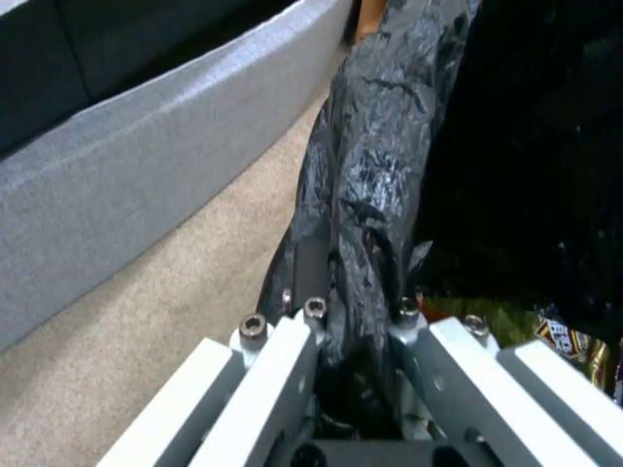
When pixel column 15, row 57 and pixel column 274, row 30 are compared by camera distance, the farther is pixel column 274, row 30.
In camera coordinates, pixel column 94, row 202 has a depth of 383 millimetres.
Depth-wise, of pixel column 5, row 414 and pixel column 257, row 148, the nearer is pixel column 5, row 414.
Seen from the camera, of pixel column 257, row 82 and pixel column 278, row 163 the further one is pixel column 278, row 163.
The actual distance between pixel column 274, row 30 and pixel column 257, row 82 is close to 77 millimetres.
From pixel column 257, row 148 to pixel column 15, row 57 it is 365 millimetres.
